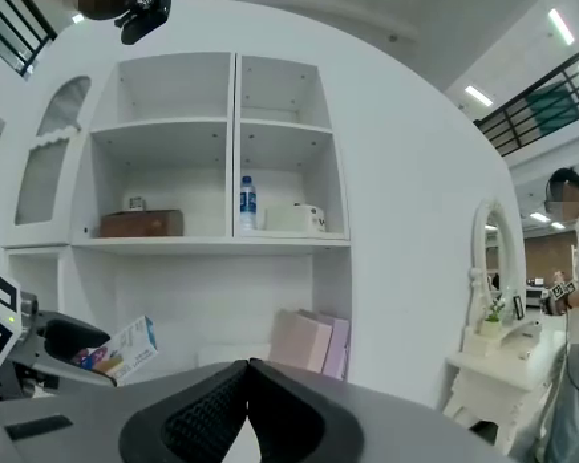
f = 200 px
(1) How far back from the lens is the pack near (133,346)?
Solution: roughly 168 mm
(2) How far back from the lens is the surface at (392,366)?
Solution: roughly 688 mm
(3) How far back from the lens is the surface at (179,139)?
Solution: roughly 497 mm
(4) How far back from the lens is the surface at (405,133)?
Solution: roughly 946 mm
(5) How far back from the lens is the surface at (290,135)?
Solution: roughly 550 mm
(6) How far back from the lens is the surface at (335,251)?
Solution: roughly 564 mm
